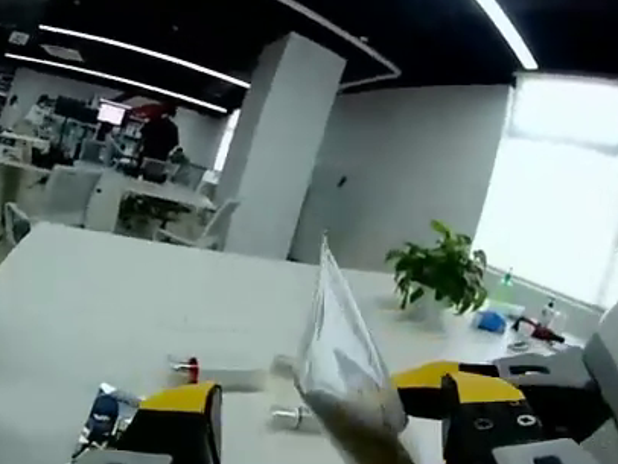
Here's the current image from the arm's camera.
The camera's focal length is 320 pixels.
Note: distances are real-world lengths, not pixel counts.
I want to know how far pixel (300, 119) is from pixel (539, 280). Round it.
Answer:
About 273 centimeters.
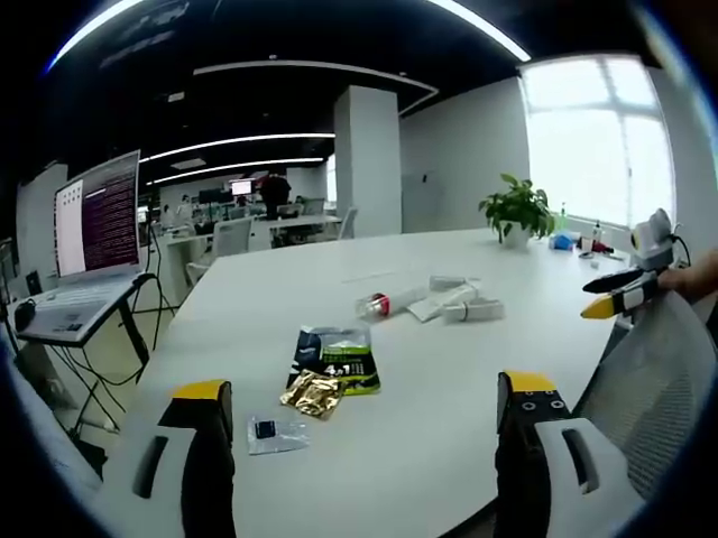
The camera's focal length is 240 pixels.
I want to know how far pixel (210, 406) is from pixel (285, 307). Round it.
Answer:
About 44 centimeters.
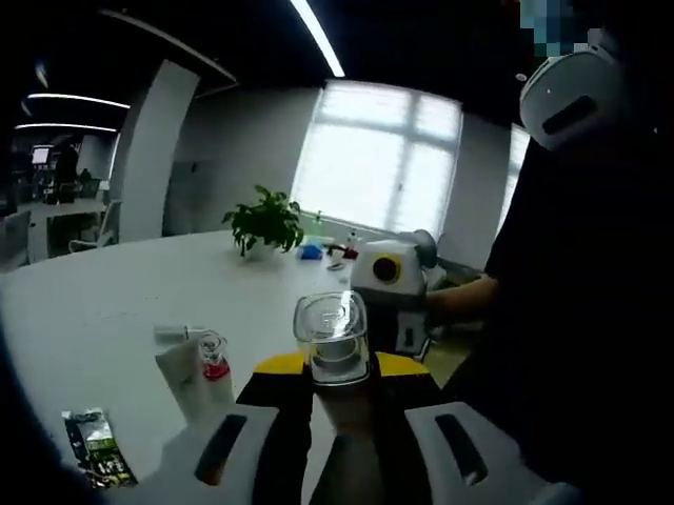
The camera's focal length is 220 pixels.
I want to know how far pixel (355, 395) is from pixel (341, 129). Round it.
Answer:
About 275 centimeters.
